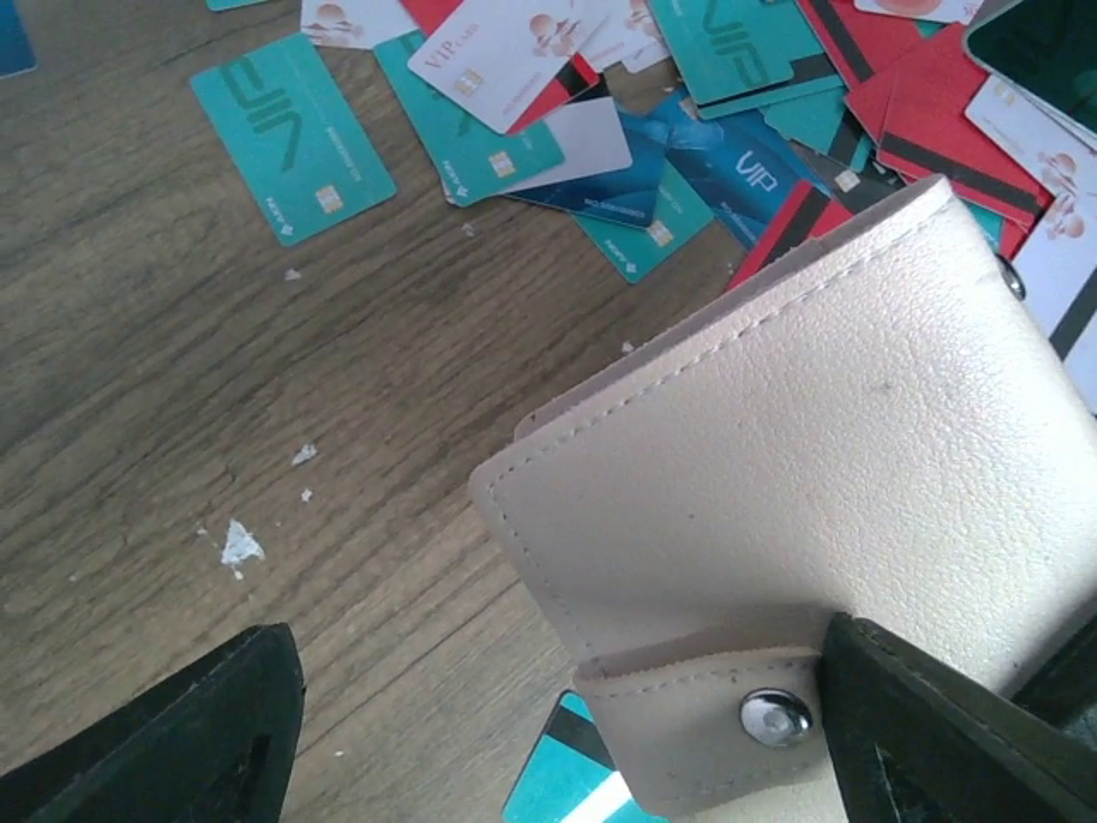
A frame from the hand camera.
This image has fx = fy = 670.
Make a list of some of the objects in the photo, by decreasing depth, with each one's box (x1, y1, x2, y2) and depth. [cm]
- red plastic card: [797, 0, 922, 89]; 33.2 cm
- red plastic card: [999, 221, 1028, 261]; 32.8 cm
- red plastic card: [878, 24, 1042, 228]; 32.7 cm
- teal plastic card: [698, 0, 843, 120]; 32.7 cm
- blue plastic card: [763, 87, 872, 171]; 32.3 cm
- teal plastic card: [650, 0, 794, 106]; 32.0 cm
- red plastic card: [727, 182, 852, 290]; 31.5 cm
- blue plastic card: [650, 89, 826, 249]; 31.4 cm
- teal plastic card: [574, 163, 715, 283]; 30.6 cm
- blue plastic card: [513, 110, 670, 226]; 30.2 cm
- teal plastic card: [374, 31, 564, 206]; 29.4 cm
- teal plastic card: [192, 33, 396, 245]; 28.6 cm
- blue plastic card: [502, 693, 665, 823]; 26.4 cm

